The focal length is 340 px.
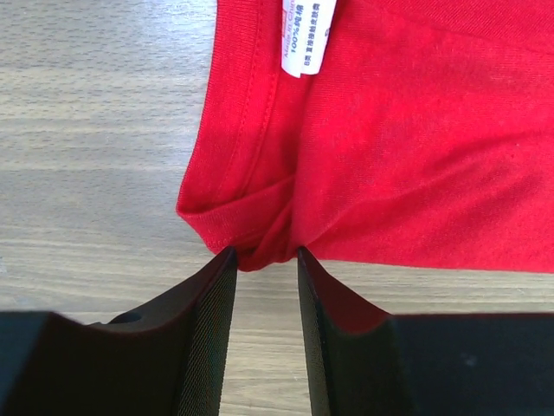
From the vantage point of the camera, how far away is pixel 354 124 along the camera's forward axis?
0.125 m

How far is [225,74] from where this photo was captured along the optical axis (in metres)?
0.123

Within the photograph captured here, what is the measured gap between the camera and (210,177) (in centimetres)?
14.1

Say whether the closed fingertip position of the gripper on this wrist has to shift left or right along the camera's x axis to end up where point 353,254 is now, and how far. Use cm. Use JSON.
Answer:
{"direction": "right", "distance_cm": 4.0}

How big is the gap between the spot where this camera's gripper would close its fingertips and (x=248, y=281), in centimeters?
2.9

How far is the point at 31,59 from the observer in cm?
12.9

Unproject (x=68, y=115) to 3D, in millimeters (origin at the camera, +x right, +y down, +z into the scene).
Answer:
(-87, -40, 139)

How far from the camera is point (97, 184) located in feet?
0.502

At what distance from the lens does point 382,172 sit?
0.132m

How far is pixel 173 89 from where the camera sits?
0.428ft

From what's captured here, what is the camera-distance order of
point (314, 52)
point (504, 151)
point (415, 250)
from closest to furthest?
point (314, 52) → point (504, 151) → point (415, 250)

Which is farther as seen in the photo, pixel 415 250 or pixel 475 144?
pixel 415 250

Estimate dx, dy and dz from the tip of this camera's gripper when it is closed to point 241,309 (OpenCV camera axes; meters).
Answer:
(-0.014, 0.034, 0.033)

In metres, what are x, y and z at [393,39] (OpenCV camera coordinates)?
(0.038, -0.058, 0.112)

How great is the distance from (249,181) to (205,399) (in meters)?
0.081

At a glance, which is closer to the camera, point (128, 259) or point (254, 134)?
point (254, 134)

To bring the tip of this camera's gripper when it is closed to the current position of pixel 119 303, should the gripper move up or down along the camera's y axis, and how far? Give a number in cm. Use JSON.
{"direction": "down", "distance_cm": 3.2}

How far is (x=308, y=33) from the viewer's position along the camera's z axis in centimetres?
10.1

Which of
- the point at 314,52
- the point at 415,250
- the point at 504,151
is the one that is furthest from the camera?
the point at 415,250

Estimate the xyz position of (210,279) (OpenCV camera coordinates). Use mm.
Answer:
(-21, 21, 104)

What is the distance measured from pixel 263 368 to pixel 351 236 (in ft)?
0.355

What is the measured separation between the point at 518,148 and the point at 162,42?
0.455 ft

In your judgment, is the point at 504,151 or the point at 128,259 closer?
the point at 504,151

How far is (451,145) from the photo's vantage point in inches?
4.99

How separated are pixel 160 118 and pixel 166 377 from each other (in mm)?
105

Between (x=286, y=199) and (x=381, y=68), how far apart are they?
2.41 inches

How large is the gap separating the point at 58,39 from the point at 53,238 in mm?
95
